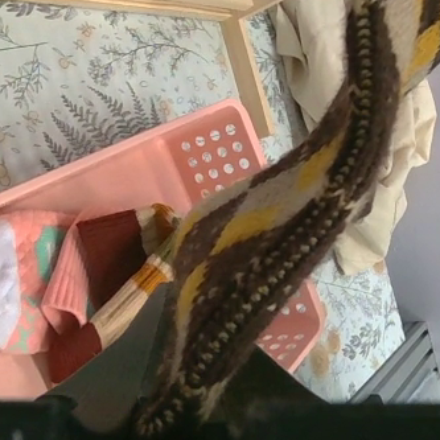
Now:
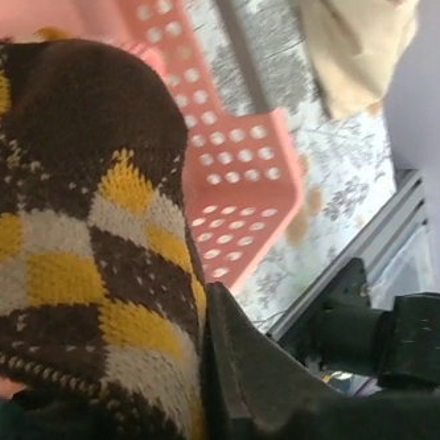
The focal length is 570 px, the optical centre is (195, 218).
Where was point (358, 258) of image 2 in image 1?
[376, 395]
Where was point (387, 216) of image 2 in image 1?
[399, 361]
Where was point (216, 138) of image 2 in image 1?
hidden
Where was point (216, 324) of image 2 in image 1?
on the gripper
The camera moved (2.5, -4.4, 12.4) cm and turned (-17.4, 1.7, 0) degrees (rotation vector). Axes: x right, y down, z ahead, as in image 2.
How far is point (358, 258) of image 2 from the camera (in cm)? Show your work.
Match in image 1: (376, 395)
Lens distortion: small
Without the rotation = (376, 395) rotated by (17.4, -1.7, 0) degrees = (350, 216)
Disparity in y = 216 − 258 = -42 px
Pixels from centre = 216 − 218 = -2 px
Depth = (focal length × move down − pixels from centre × move ahead) / disparity = (570 × (-4.4) − (-2) × 12.4) / (-42) = (-2508 − (-24.8)) / (-42) = -2483.2 / (-42) = 59.1 cm
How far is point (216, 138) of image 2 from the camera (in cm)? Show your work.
Match in image 1: hidden, so can't triangulate
Depth ≈ 37.2 cm
